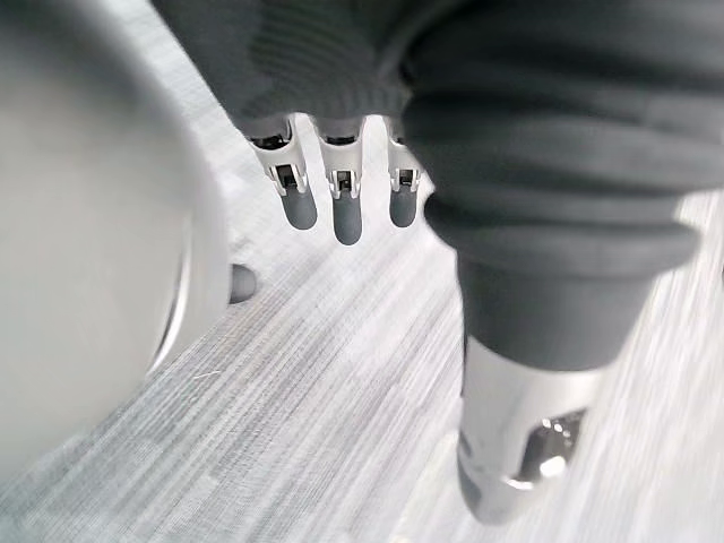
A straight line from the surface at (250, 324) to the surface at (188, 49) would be 54 cm long.
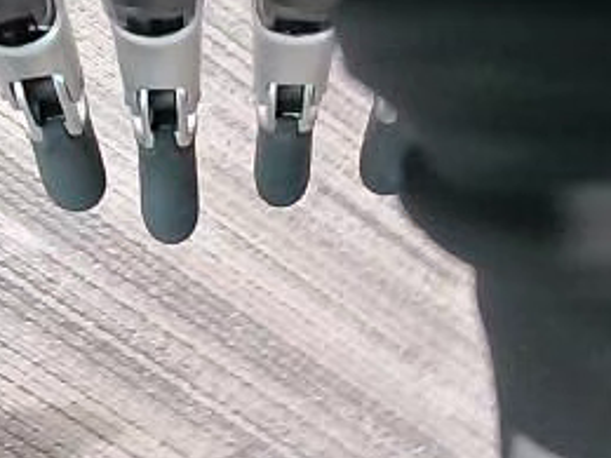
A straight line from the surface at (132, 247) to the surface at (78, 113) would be 27 cm long.
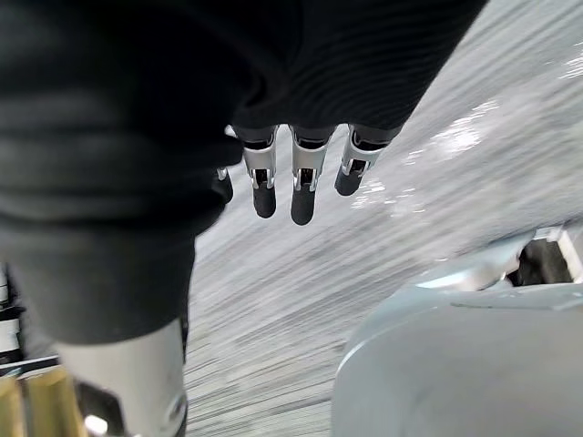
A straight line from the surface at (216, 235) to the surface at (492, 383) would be 75 cm long.
